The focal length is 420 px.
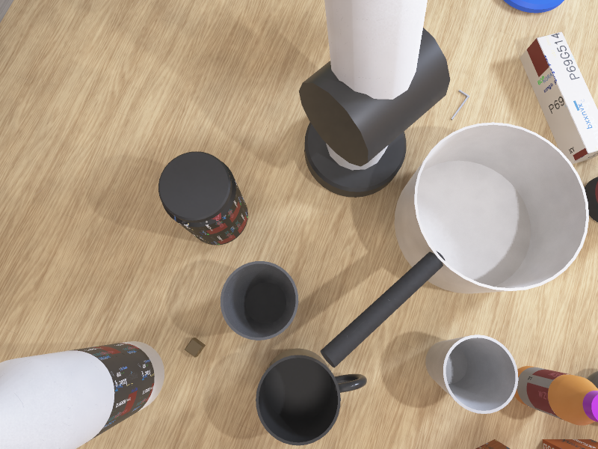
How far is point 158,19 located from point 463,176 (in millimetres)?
528

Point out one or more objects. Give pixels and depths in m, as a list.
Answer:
- box (563, 96): 0.586 m
- pot (481, 221): 0.593 m
- cube (194, 347): 0.542 m
- cup (474, 372): 0.533 m

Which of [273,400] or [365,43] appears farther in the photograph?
[273,400]

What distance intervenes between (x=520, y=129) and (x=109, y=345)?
1.784ft

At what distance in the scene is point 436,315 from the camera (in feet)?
1.868

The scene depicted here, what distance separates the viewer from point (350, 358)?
1.827 ft

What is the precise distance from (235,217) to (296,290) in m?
0.118

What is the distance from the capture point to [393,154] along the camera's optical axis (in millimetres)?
581

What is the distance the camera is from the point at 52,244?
588 mm

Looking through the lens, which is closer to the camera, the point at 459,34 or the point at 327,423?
the point at 327,423

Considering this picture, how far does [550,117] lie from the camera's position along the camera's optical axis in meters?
0.621

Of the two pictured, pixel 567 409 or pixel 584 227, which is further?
pixel 584 227

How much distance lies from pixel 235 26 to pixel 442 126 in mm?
357

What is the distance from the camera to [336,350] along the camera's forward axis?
0.421 meters

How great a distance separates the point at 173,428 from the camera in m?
0.538

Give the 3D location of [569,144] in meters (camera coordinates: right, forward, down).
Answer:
(0.384, 0.597, -0.113)

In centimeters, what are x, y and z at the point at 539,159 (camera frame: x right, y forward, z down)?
(30.2, 52.9, -8.2)

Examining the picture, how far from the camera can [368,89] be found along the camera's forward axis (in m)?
0.392
